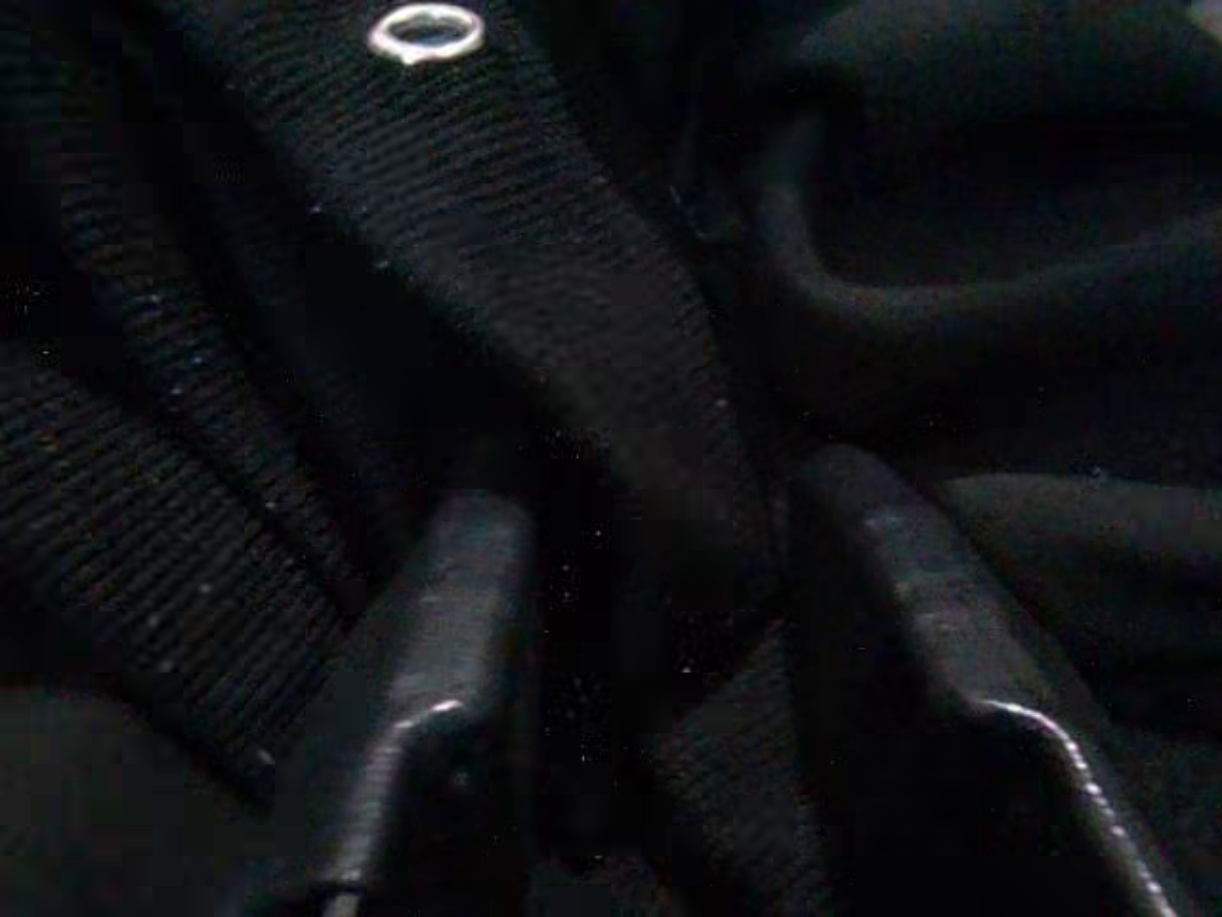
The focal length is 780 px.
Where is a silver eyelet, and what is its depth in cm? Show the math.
Position in the image: (417, 33)
Endpoints: (369, 35), (484, 35)
Span in pixels = 484 − 369 = 115 px
Real span ≈ 1.0 cm
Depth = focal length × real span ÷ span in pixels = 780 × 1.0 ÷ 115 = 6.8 cm
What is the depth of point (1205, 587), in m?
0.076
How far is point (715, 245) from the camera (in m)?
0.096
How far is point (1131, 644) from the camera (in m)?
0.078
